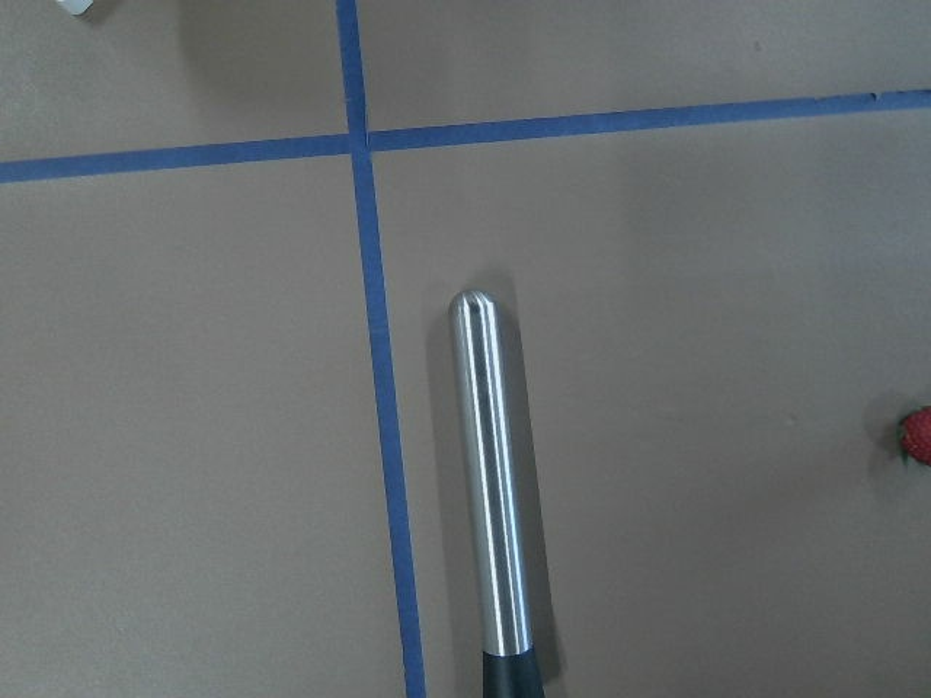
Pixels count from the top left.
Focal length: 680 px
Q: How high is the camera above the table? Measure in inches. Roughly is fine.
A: 13 inches.
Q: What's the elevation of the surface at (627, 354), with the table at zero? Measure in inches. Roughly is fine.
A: 0 inches.
